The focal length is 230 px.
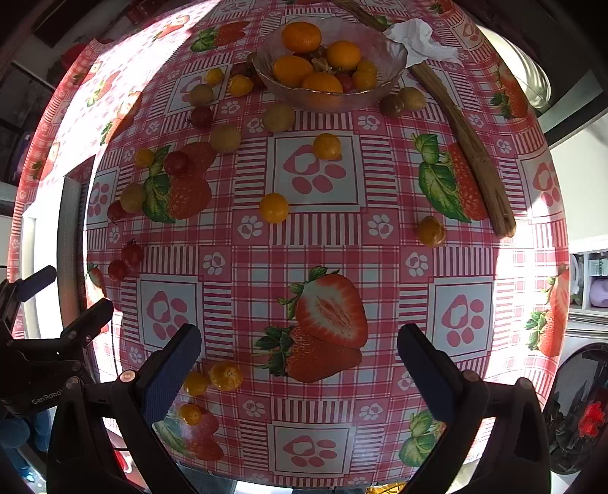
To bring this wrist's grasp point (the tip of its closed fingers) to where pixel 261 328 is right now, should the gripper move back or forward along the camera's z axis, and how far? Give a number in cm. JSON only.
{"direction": "forward", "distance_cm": 4.0}

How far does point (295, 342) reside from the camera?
0.17 metres

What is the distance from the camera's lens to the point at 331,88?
143mm

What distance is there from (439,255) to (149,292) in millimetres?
248

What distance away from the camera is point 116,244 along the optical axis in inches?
7.38

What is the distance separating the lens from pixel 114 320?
0.18 meters

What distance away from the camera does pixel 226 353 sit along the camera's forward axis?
0.17 m

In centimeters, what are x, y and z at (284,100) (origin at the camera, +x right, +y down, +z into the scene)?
(-1.1, -12.7, 15.6)

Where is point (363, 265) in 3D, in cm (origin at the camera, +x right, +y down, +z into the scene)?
(4.7, 0.4, 16.4)

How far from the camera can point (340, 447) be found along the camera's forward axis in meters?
0.15

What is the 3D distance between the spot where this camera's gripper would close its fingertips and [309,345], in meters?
0.04

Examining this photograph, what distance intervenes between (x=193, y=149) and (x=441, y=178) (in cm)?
22.2

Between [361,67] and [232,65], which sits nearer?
[361,67]

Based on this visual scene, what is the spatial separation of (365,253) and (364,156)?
0.08m

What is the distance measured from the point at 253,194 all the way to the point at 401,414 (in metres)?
0.22

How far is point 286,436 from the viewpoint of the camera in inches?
6.31

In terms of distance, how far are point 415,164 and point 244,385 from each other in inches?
9.02

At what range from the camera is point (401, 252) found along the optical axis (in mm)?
162

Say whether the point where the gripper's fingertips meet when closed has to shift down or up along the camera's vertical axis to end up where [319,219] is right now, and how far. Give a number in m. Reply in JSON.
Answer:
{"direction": "up", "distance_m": 0.065}

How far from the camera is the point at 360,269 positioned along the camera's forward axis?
164 mm

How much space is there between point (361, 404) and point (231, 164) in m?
0.22

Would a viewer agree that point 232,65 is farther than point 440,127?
Yes

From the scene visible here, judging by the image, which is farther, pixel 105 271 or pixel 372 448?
pixel 105 271

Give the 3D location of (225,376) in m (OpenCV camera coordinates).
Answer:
(-0.052, 0.085, 0.149)

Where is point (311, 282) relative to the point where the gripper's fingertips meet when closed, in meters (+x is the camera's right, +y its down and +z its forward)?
(0.009, -0.020, 0.038)
